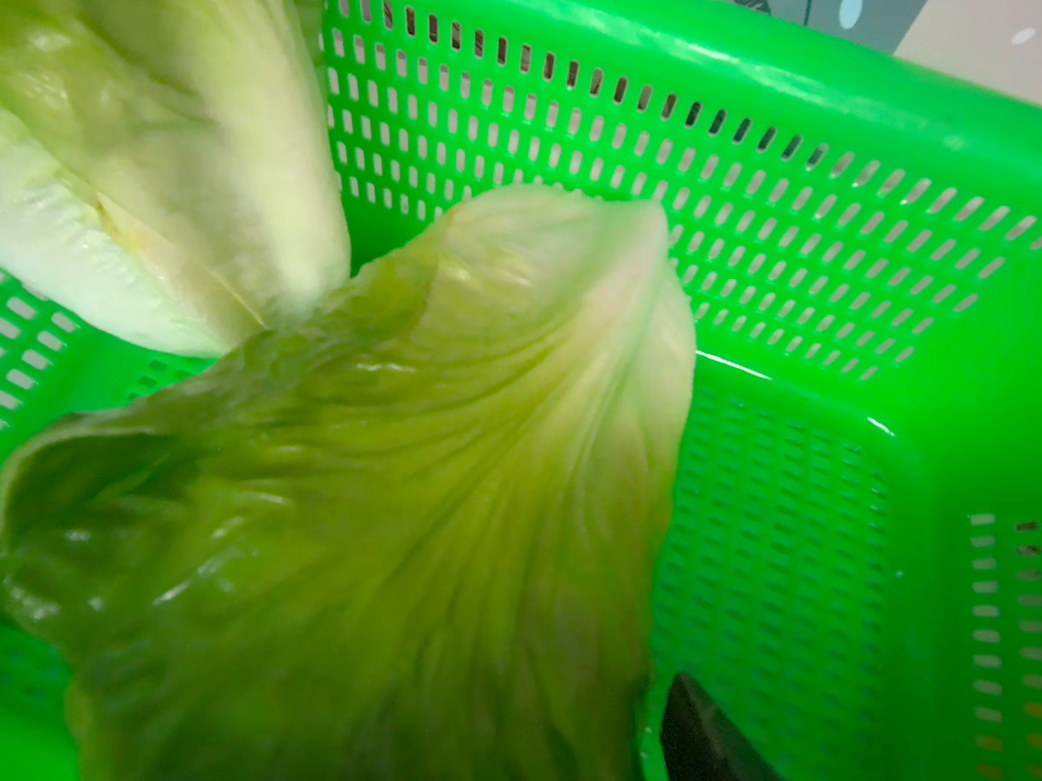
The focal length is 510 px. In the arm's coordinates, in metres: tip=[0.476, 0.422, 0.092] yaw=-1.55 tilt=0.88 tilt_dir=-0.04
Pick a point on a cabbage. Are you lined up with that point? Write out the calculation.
Cabbage: pixel (91, 107)
Going straight down, the gripper lands at: (483, 679)
Gap right in the picture ≈ -0.086 m
Gap up in the picture ≈ 0.100 m
Picture right, in the arm's axes = (cos(yaw), sin(yaw)) = (cos(-1.55), sin(-1.55)) = (0.021, -1.000)
Picture up, in the arm's axes = (-sin(yaw), cos(yaw)) = (1.000, 0.021)
Move = gap right · picture right + gap up · picture up = -0.086 · (0.021, -1.000) + 0.100 · (1.000, 0.021) = (0.098, 0.088) m
Target = tip + move = (0.476, 0.422) + (0.098, 0.088) = (0.574, 0.510) m
Distance to move = √(0.098² + 0.088²) = 0.132 m
Lined up (within 0.02 m)? 0.132 ≥ 0.02, so no
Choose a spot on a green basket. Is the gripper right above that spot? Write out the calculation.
Green basket: pixel (939, 580)
Going straight down, the gripper lands at: (483, 679)
Gap right in the picture ≈ 0.160 m
Gap up in the picture ≈ 0.030 m
Picture right, in the arm's axes = (cos(yaw), sin(yaw)) = (cos(-1.55), sin(-1.55)) = (0.021, -1.000)
Picture up, in the arm's axes = (-sin(yaw), cos(yaw)) = (1.000, 0.021)
Move = gap right · picture right + gap up · picture up = 0.160 · (0.021, -1.000) + 0.030 · (1.000, 0.021) = (0.033, -0.159) m
Target = tip + move = (0.476, 0.422) + (0.033, -0.159) = (0.509, 0.263) m
Distance to move = √(0.033² + (-0.159)²) = 0.162 m
Lined up (within 0.02 m)? 0.162 ≥ 0.02, so no
